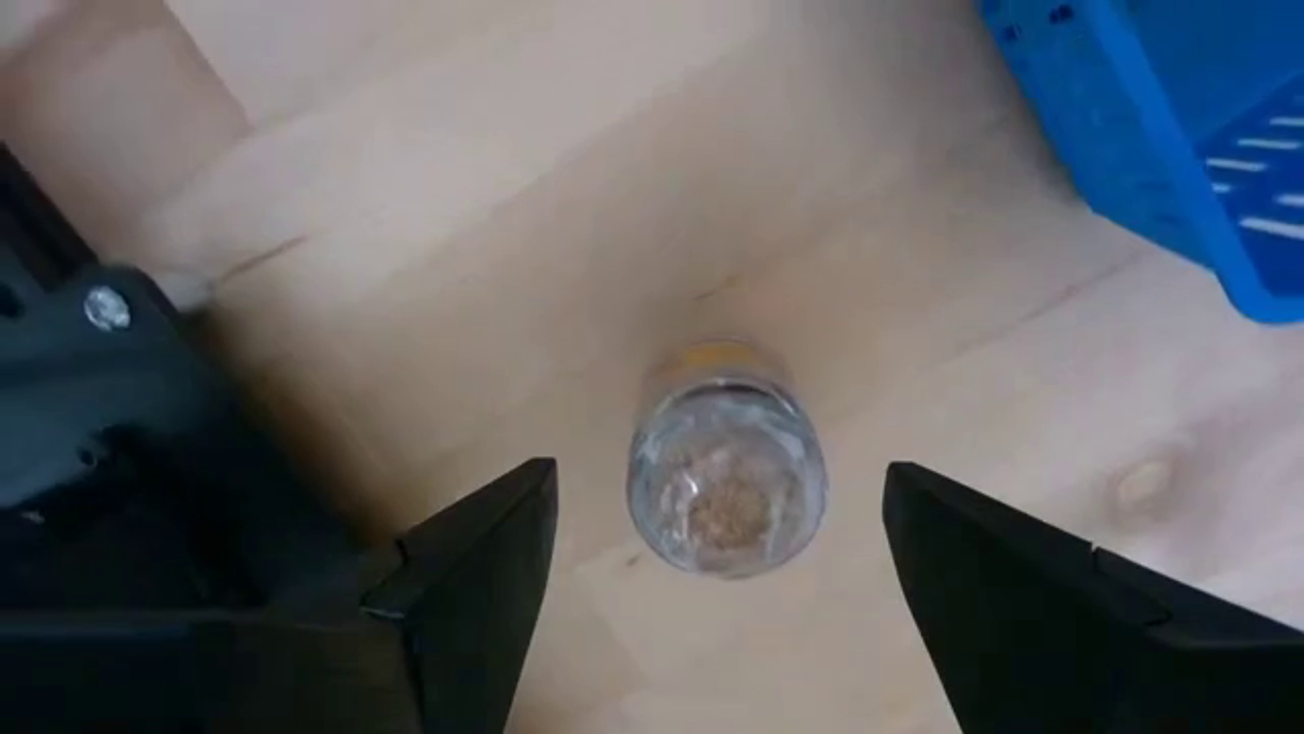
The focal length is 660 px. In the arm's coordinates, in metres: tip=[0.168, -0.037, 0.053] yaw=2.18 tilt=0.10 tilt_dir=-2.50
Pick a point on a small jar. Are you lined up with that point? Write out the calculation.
Small jar: pixel (726, 459)
Spot straight below the gripper: (713, 462)
Gap right in the picture ≈ 0.002 m
Gap up in the picture ≈ 0.001 m
Picture right, in the arm's axes = (cos(yaw), sin(yaw)) = (cos(2.18), sin(2.18)) = (-0.572, 0.820)
Picture up, in the arm's axes = (-sin(yaw), cos(yaw)) = (-0.820, -0.572)
Move = gap right * picture right + gap up * picture up = 0.002 * (-0.572, 0.820) + 0.001 * (-0.820, -0.572) = (-0.002, 0.001) m
Target = tip + move = (0.168, -0.037) + (-0.002, 0.001) = (0.166, -0.036) m
Length of the move = sqrt((-0.002)^2 + 0.001^2) = 0.002 m
Lined up (within 0.02 m)? 0.002 < 0.02, so yes
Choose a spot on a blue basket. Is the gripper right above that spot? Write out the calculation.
Blue basket: pixel (1162, 170)
Spot straight below the gripper: (713, 462)
Gap right in the picture ≈ 0.071 m
Gap up in the picture ≈ 0.051 m
Picture right, in the arm's axes = (cos(yaw), sin(yaw)) = (cos(2.18), sin(2.18)) = (-0.572, 0.820)
Picture up, in the arm's axes = (-sin(yaw), cos(yaw)) = (-0.820, -0.572)
Move = gap right * picture right + gap up * picture up = 0.071 * (-0.572, 0.820) + 0.051 * (-0.820, -0.572) = (-0.082, 0.029) m
Target = tip + move = (0.168, -0.037) + (-0.082, 0.029) = (0.086, -0.008) m
Length of the move = sqrt((-0.082)^2 + 0.029^2) = 0.087 m
Lined up (within 0.02 m)? 0.087 >= 0.02, so no
